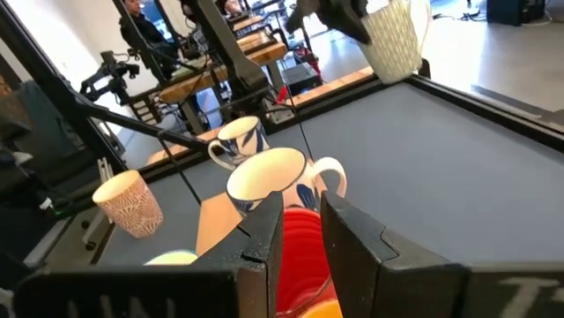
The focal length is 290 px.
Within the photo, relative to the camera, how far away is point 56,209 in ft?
2.451

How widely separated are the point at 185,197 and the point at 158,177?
167mm

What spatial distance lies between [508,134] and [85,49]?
4.164 metres

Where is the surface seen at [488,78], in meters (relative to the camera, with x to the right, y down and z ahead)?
(1.599, -0.618, 2.196)

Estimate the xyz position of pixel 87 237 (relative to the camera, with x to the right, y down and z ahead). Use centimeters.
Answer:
(-153.1, 62.1, 223.7)

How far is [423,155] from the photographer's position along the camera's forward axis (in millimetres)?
453

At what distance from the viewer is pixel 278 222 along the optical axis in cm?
8.1

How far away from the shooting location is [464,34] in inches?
119.53

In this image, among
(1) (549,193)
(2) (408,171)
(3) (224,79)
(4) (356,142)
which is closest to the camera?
(1) (549,193)

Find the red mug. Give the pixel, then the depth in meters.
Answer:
[303,243], 0.231 meters

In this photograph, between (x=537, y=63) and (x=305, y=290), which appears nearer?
(x=305, y=290)

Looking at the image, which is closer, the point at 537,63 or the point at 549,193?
the point at 549,193

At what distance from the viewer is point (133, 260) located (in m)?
0.483

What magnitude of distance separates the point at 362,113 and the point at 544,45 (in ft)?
8.801

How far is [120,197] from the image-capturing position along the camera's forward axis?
1.574ft

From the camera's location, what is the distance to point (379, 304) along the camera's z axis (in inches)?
2.35

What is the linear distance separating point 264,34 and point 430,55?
1.887 meters

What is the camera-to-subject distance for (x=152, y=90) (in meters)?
1.824
